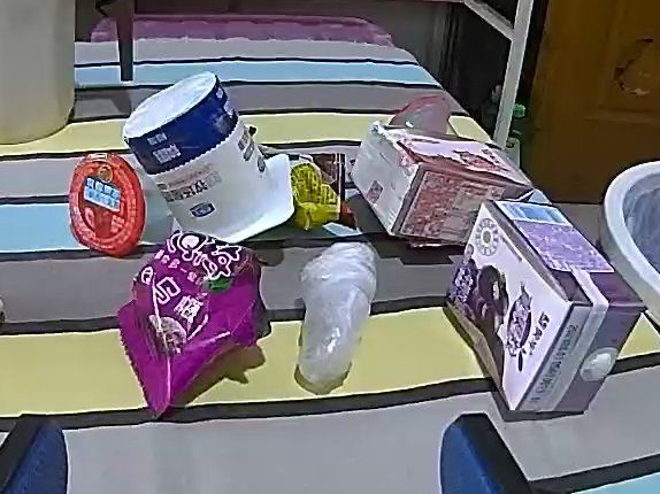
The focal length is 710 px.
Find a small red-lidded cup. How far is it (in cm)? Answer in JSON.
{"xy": [107, 205], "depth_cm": 31.1}
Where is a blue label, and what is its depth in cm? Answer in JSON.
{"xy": [185, 131], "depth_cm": 28.4}
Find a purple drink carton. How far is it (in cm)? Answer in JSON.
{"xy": [544, 322], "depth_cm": 22.3}
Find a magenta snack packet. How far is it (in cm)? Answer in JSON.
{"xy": [193, 322], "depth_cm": 23.9}
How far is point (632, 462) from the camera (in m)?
0.223
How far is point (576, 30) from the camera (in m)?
1.220
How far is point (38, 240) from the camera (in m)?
0.326
